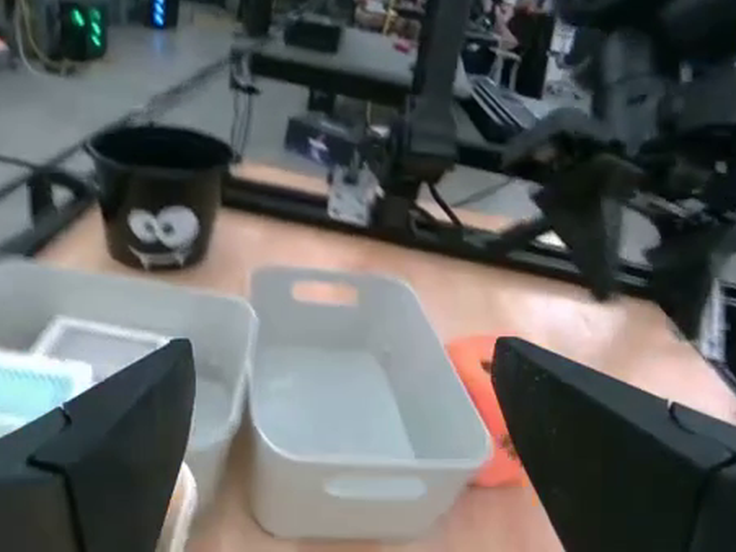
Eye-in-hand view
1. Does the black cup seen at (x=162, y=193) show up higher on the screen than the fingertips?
Yes
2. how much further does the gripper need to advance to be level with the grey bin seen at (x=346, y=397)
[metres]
0.272m
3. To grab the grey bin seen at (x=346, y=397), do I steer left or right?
Right
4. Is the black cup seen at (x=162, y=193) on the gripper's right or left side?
Left
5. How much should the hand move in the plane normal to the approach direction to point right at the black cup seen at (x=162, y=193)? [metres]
0.132m left and 0.051m down
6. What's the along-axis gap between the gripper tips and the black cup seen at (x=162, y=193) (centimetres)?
38.6cm
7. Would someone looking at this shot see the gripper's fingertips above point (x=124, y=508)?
Yes
